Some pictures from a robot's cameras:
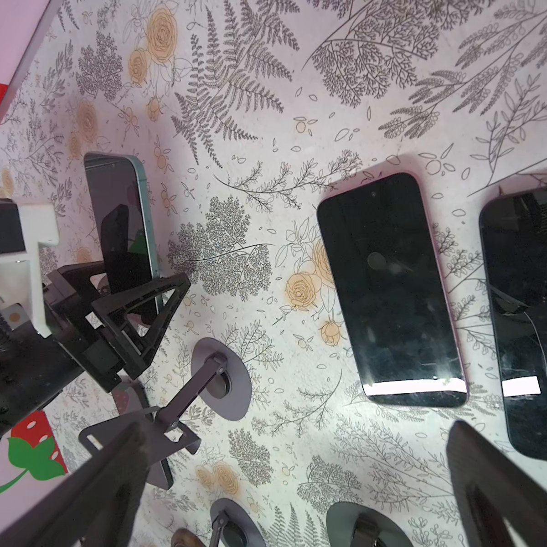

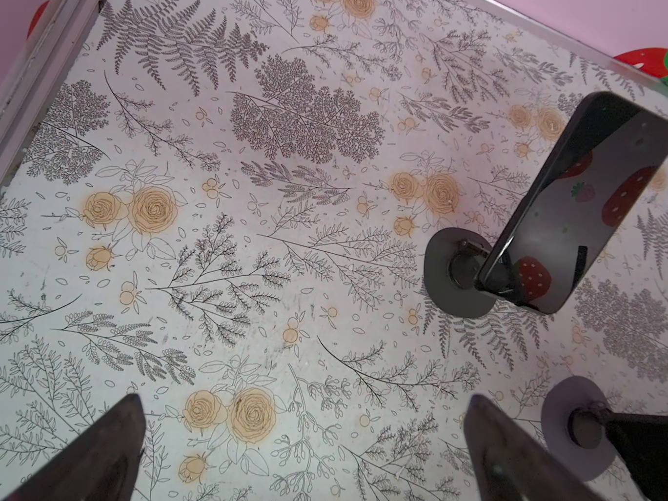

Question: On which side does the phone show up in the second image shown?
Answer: right

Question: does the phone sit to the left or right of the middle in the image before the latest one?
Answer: right

